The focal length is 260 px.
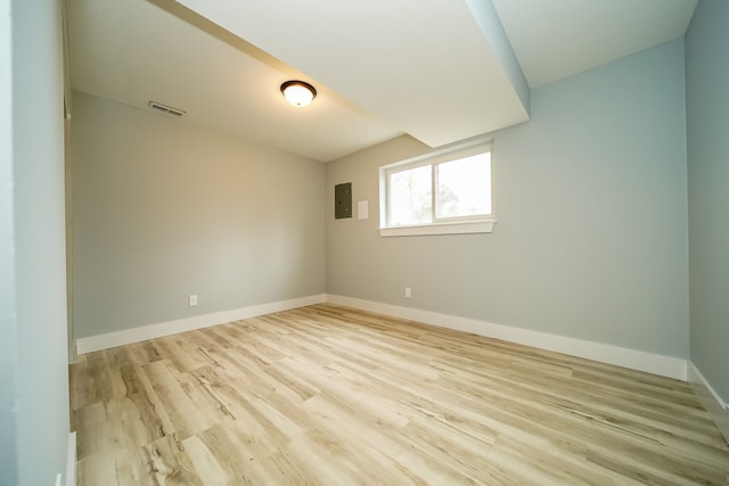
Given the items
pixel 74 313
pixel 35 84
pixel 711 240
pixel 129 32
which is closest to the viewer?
pixel 35 84

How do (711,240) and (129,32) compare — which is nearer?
(711,240)

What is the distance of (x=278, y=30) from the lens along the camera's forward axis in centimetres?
131

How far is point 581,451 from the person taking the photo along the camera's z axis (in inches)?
43.6

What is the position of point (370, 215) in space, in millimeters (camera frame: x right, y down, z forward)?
(87, -381, 3572)

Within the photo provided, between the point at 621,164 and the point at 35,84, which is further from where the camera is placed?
the point at 621,164

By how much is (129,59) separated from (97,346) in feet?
7.76

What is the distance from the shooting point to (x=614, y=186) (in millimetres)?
1878

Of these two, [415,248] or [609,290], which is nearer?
[609,290]

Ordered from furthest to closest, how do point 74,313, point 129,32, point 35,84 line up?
point 74,313 > point 129,32 > point 35,84

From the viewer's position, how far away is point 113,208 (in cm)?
237

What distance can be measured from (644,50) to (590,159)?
748 mm

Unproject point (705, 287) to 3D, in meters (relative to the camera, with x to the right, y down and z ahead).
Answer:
(1.87, 0.24, 1.41)

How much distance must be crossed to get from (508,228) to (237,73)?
8.69 ft

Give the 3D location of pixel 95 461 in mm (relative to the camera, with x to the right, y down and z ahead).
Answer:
(-1133, 920, 1079)

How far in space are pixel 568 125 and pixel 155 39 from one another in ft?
10.1

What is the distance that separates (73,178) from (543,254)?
4068mm

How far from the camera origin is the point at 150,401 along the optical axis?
1.49m

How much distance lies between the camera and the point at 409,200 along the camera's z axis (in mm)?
3346

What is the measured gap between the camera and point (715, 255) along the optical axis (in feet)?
4.24

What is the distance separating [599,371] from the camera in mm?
1783

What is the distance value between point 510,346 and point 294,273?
281 cm

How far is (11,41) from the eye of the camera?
40 cm
